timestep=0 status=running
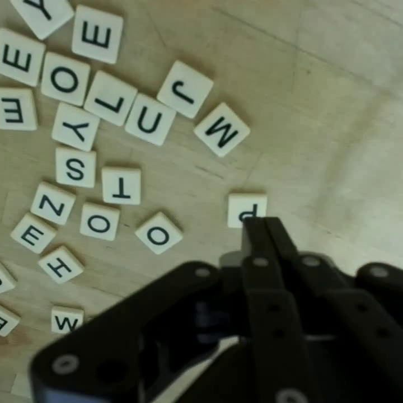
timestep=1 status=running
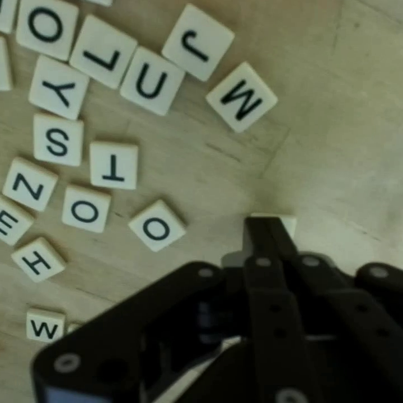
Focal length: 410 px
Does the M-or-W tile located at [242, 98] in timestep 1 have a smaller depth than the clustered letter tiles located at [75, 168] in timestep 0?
yes
